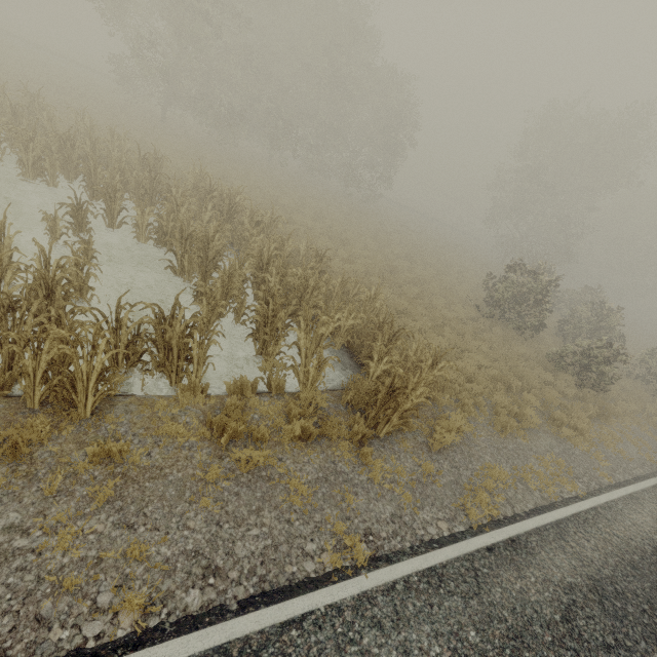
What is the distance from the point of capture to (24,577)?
324cm

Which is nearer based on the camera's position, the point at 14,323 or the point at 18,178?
the point at 14,323

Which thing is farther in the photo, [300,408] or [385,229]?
[385,229]

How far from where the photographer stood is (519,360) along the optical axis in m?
13.8

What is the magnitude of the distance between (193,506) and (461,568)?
409 centimetres

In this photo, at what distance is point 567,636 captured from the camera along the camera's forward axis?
4723 millimetres

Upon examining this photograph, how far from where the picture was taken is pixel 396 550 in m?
4.98

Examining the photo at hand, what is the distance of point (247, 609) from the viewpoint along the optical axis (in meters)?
3.63

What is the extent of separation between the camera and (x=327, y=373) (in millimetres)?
8688

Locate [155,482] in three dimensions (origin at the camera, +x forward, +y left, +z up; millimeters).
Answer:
(4441, 2339, -2089)

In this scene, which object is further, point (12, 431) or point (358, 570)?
point (358, 570)

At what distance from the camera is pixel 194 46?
2109cm

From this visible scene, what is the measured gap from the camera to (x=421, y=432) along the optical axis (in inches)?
301

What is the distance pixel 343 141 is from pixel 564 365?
963 inches

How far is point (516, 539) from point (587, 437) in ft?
22.6

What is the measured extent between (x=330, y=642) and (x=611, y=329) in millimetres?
22998

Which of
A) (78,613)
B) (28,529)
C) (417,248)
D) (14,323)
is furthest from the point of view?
(417,248)

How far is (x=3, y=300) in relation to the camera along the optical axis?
559 centimetres

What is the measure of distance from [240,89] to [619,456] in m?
32.5

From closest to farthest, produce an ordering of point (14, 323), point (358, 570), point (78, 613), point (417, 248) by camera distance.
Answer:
point (78, 613) < point (358, 570) < point (14, 323) < point (417, 248)

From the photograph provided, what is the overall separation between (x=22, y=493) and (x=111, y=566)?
4.49 feet
